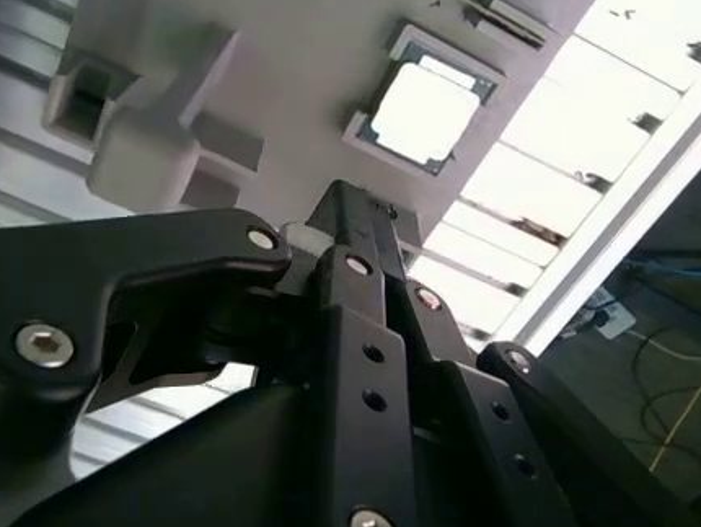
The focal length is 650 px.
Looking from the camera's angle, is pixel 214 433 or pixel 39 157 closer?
pixel 214 433

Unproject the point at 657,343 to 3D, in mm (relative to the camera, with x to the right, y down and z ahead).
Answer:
(676, 176, 1468)

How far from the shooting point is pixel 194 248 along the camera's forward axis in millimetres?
102

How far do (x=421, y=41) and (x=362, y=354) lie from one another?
0.239 metres

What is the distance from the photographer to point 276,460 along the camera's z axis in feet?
0.258

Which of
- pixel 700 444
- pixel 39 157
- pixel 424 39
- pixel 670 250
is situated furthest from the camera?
pixel 700 444

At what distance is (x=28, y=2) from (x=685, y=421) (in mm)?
1702

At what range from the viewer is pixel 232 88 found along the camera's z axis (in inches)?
12.77

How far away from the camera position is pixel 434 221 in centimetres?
36.8

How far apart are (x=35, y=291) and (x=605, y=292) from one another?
4.621 ft

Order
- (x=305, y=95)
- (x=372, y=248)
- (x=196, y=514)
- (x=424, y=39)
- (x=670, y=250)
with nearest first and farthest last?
1. (x=196, y=514)
2. (x=372, y=248)
3. (x=424, y=39)
4. (x=305, y=95)
5. (x=670, y=250)

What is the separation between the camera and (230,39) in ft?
0.983

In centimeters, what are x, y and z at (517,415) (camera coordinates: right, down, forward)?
(2.5, 2.3, 10.0)

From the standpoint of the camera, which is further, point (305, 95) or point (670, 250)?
point (670, 250)

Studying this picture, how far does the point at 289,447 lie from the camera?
0.082 meters

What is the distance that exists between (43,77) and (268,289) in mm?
278

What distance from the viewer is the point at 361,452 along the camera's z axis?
0.075 m

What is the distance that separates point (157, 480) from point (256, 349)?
4.8 centimetres

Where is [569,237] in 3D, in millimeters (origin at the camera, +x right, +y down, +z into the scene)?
(127, -15, 384)

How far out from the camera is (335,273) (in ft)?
0.384

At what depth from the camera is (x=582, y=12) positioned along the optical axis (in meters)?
0.306

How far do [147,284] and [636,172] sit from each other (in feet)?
1.081

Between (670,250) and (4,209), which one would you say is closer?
(4,209)
